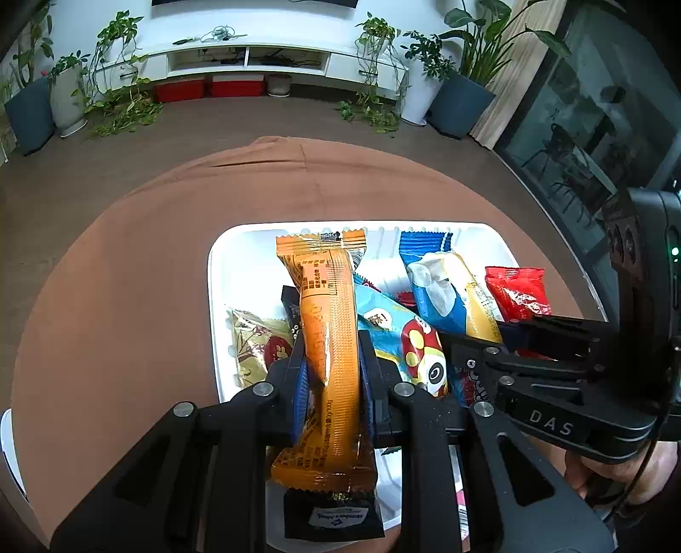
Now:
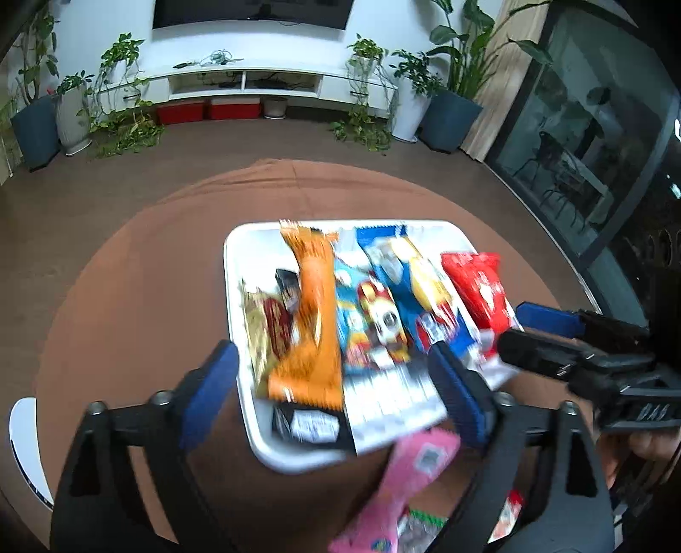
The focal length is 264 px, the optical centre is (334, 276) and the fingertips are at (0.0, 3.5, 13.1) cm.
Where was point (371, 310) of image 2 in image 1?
[419, 367]
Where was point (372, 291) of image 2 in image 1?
[420, 338]
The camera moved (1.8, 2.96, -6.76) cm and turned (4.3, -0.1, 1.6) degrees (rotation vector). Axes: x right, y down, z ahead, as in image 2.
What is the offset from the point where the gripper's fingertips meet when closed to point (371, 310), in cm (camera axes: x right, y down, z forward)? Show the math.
Match in image 1: (419, 367)
Lens distortion: small
Without the rotation = (419, 367) rotated by (-4.3, 0.1, -1.6) degrees = (425, 387)
Parallax in y = 387 − 310 = 77 px
Pixels from centre = 387 − 276 = 111 px
Depth = (focal length × move down − pixels from centre × move ahead) ÷ parallax = (264 × 2.96 − 111 × (-6.76)) ÷ 77 = (781.44 − (-750.36)) ÷ 77 = 1531.8 ÷ 77 = 19.9 cm
Right of the camera = (x − centre x) × depth ÷ focal length = (371 − 334) × 19.9 ÷ 264 = 2.8 cm
Down from the camera = (y − centre y) × depth ÷ focal length = (310 − 276) × 19.9 ÷ 264 = 2.6 cm
Offset = (right, down, depth) − fingertips = (2.8, 2.6, 19.9) − (0.0, 3.5, 13.1) = (2.8, -0.9, 6.8) cm
If I closed now, would that point be between the fingertips? no
